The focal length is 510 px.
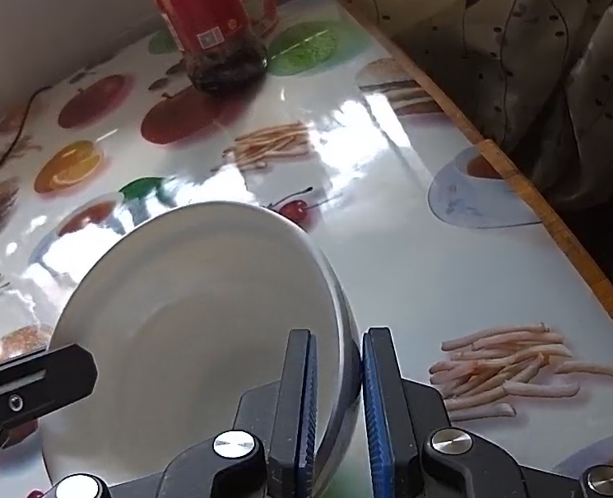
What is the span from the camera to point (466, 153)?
254 millimetres

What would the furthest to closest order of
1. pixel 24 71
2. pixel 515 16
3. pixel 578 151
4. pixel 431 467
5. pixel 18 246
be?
pixel 24 71 → pixel 578 151 → pixel 515 16 → pixel 18 246 → pixel 431 467

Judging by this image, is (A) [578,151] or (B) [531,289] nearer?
(B) [531,289]

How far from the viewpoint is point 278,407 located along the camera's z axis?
0.091 m

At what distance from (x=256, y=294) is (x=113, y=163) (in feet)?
0.848

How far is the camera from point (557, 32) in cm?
37.6

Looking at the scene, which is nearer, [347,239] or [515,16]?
[347,239]

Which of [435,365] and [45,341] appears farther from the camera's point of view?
[45,341]

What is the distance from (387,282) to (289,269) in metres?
0.081

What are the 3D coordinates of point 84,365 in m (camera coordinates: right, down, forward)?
(-0.074, 0.040, 0.155)

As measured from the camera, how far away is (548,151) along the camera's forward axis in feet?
1.434

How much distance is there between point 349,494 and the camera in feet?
0.560

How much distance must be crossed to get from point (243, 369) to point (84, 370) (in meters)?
0.054

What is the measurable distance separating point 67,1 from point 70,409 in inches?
20.94

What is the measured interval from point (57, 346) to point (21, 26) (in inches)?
20.86

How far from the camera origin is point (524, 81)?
406 mm

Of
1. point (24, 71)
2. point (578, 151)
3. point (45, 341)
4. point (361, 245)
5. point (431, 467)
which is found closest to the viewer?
point (431, 467)

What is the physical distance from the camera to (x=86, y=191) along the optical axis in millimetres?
359

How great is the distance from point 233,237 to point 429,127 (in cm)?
15.9

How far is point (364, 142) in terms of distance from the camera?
0.288m

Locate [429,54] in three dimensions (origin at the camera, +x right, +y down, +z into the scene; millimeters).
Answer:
(123, -193, 468)

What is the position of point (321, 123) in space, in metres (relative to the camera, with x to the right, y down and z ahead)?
(0.009, -0.079, 0.314)

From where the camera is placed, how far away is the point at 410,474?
74mm
